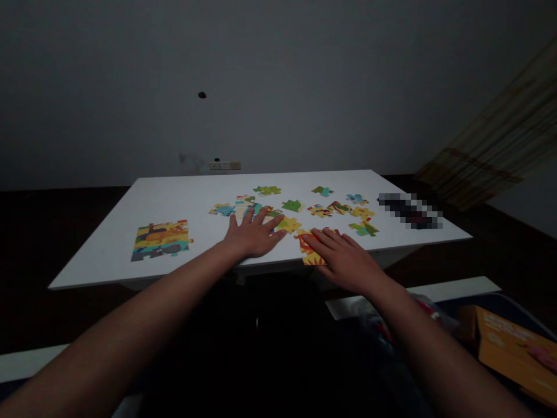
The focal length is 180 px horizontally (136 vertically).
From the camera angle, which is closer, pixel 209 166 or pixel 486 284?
pixel 486 284

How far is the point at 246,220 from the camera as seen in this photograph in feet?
1.455

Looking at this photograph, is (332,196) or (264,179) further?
(264,179)

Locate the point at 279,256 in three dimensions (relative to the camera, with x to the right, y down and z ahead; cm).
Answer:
(0.1, 12.7, 36.9)

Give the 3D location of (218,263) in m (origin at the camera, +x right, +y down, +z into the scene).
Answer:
(-0.094, 0.112, 0.275)

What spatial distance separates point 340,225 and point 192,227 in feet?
1.199

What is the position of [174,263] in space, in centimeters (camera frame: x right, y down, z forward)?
(-20.3, 14.1, 34.3)

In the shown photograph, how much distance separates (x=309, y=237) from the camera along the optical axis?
0.410m

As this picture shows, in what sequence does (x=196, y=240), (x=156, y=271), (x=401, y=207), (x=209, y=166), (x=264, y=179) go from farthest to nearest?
(x=209, y=166)
(x=264, y=179)
(x=401, y=207)
(x=196, y=240)
(x=156, y=271)

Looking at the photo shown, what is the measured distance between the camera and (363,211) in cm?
52.0

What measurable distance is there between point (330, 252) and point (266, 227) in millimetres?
151

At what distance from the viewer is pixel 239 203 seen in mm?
510

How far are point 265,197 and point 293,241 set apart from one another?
209 mm

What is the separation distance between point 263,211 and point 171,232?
0.228m

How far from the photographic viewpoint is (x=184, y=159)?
1.387m

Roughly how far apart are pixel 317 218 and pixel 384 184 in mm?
377

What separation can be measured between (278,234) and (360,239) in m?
0.189

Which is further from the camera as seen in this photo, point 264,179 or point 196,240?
point 264,179

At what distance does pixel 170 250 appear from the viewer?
368 millimetres

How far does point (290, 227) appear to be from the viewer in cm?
44.5

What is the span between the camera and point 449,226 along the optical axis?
49.8 cm

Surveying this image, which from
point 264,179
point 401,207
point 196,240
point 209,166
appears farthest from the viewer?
point 209,166

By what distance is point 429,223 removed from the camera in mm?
506
